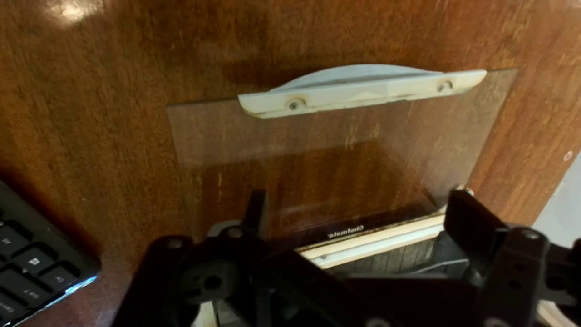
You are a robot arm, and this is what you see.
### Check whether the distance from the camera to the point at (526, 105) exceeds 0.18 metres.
yes

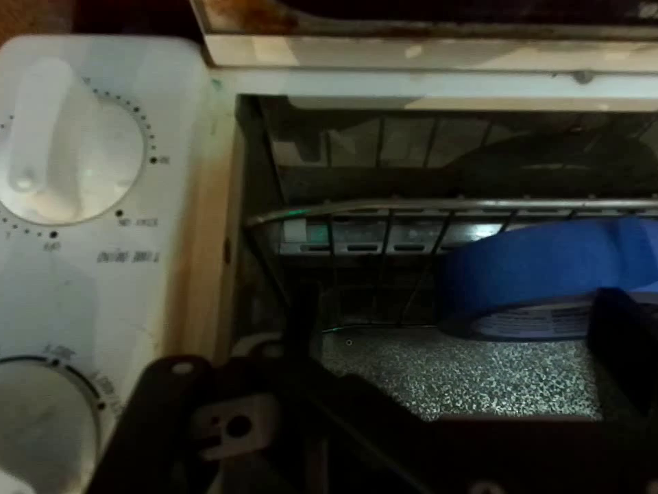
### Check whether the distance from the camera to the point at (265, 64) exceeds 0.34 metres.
no

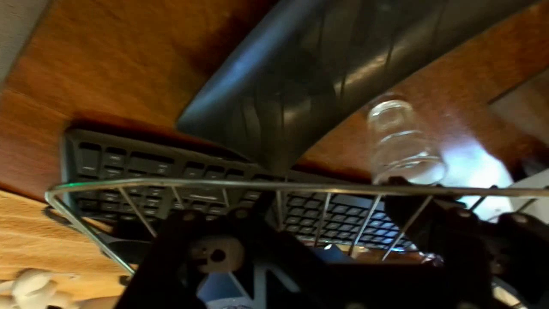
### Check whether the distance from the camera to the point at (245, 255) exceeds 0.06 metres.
yes

